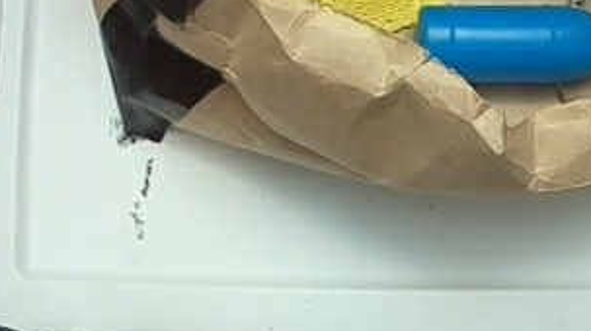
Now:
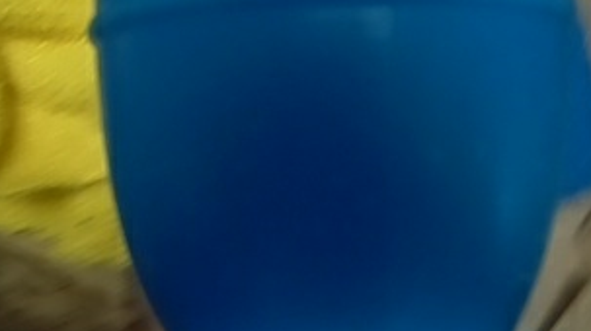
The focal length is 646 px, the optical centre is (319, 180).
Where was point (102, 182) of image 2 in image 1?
out of view
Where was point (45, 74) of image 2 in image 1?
out of view
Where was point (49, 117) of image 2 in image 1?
out of view
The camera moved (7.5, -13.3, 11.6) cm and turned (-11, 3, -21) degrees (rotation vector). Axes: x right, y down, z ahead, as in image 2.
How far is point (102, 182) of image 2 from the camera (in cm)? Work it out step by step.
Same point in image 1: out of view, so can't triangulate
Estimated depth ≈ 13.6 cm
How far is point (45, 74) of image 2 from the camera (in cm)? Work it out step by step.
Same point in image 1: out of view, so can't triangulate
Estimated depth ≈ 13.0 cm
